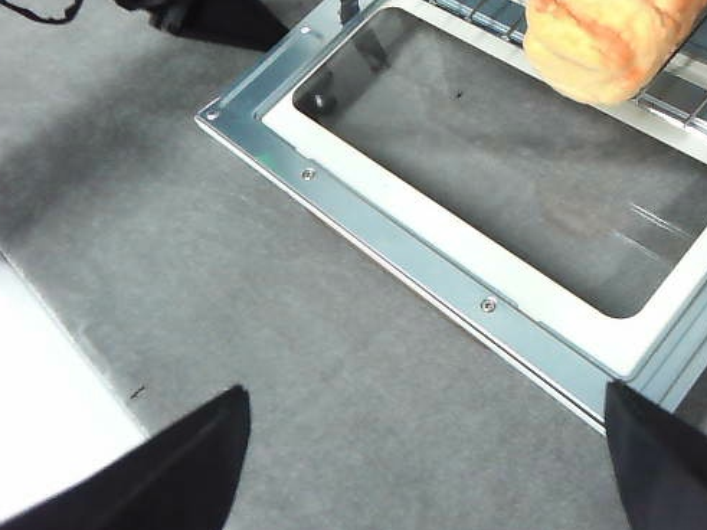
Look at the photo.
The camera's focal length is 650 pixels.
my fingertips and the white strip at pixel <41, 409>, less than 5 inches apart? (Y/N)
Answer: N
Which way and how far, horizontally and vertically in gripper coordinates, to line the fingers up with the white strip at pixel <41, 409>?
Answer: left 8.0 inches, down 5.2 inches
